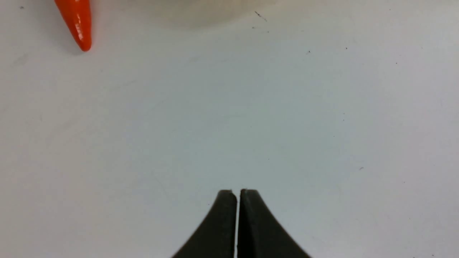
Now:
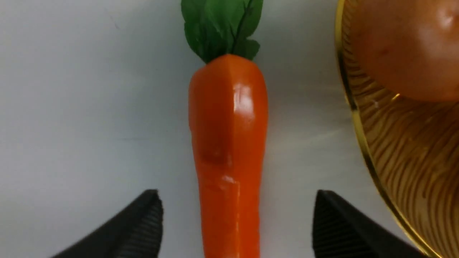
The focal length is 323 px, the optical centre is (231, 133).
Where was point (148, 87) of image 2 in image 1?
out of view
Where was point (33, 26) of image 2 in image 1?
out of view
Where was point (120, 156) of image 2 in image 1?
out of view
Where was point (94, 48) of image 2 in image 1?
out of view
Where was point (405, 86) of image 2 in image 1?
out of view
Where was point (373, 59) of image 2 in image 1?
out of view
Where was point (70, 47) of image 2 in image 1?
out of view
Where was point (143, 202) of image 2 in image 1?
on the gripper
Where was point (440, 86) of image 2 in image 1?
out of view
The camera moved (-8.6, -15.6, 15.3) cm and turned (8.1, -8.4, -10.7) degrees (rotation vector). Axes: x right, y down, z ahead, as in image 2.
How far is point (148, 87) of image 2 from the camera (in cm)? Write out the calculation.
In image 1: out of view, so can't triangulate
Estimated depth ≈ 20.3 cm
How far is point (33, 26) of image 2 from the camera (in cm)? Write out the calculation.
In image 1: out of view, so can't triangulate
Estimated depth ≈ 21.8 cm
